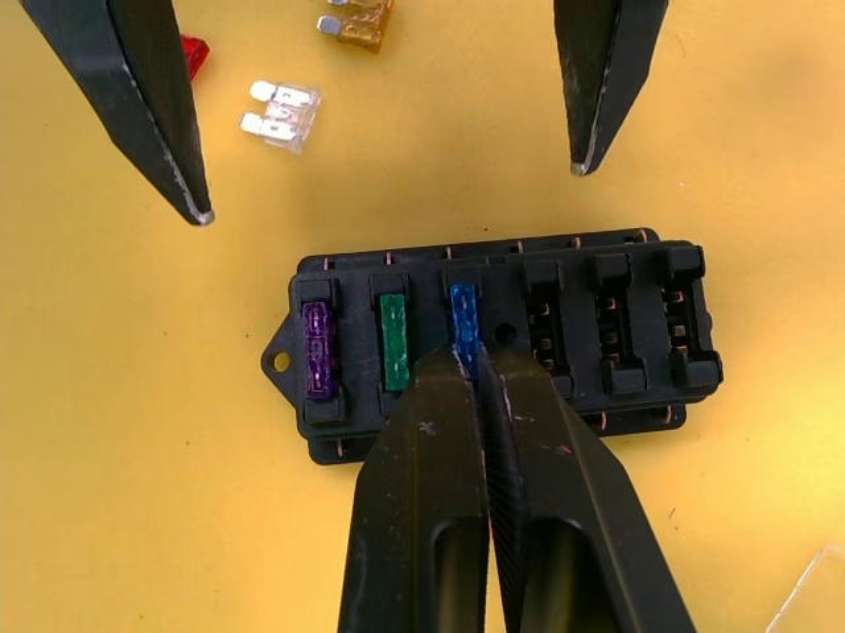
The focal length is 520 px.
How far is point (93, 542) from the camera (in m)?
0.119
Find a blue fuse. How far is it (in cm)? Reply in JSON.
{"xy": [465, 309], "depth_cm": 11.2}
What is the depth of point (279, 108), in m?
0.139
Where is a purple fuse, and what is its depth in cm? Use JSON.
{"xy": [321, 388], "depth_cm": 10.9}
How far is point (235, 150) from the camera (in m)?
0.137
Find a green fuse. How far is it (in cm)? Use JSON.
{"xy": [394, 329], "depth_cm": 11.3}
